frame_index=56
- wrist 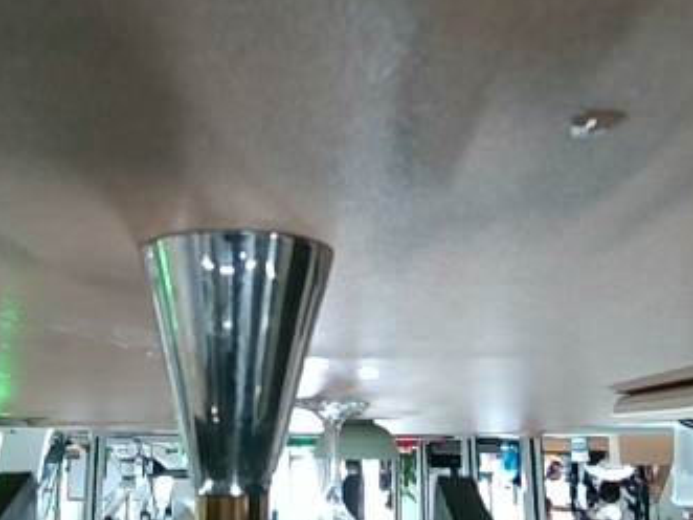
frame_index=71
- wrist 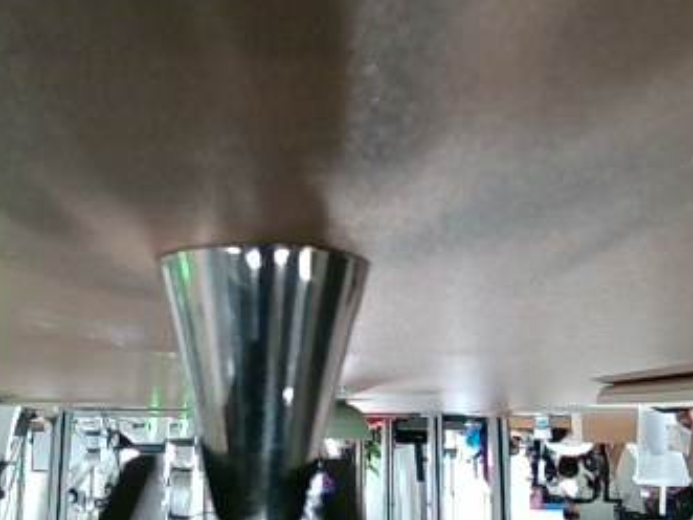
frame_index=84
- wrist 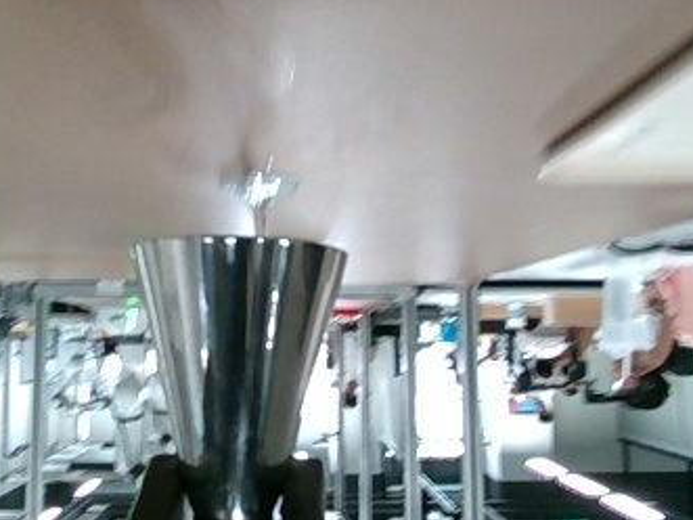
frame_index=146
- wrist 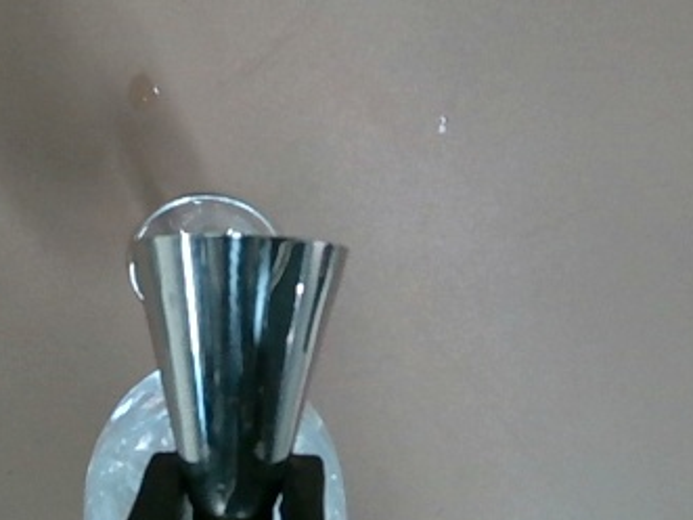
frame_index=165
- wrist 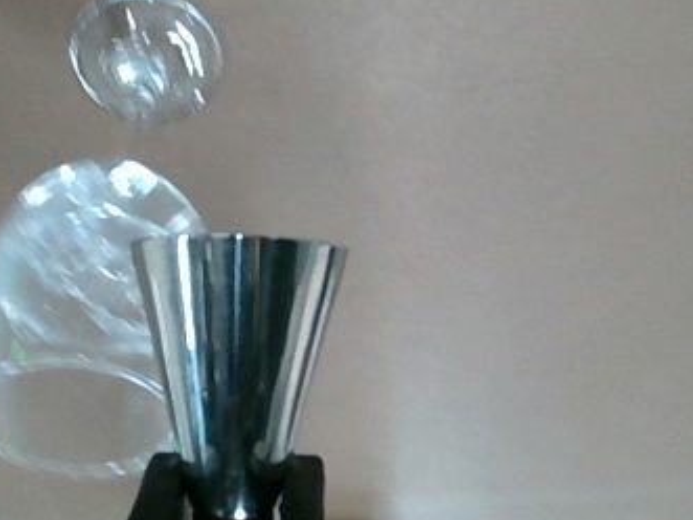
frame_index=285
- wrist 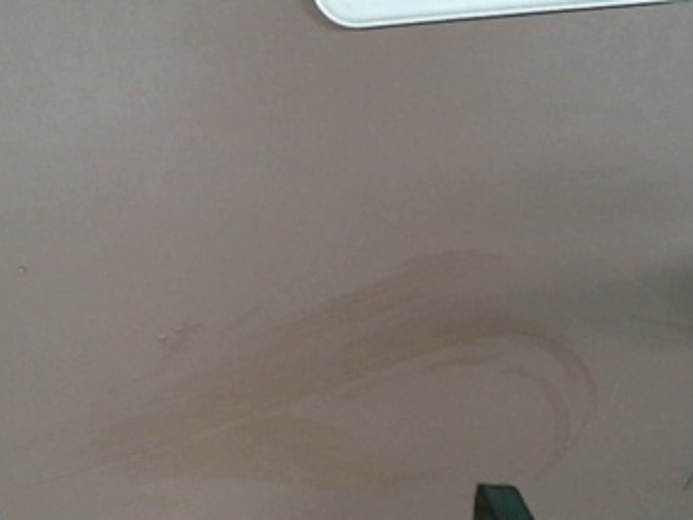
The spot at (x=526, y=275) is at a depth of 653 millimeters.
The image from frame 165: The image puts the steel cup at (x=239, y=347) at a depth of 140 millimeters.
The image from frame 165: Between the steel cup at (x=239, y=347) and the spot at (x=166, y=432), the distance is 157 millimeters.
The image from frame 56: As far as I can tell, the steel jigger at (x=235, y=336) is 157 millimeters from the camera.
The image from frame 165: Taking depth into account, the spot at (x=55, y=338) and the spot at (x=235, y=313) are 140 millimeters apart.
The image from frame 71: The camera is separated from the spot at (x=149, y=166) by 99 millimeters.
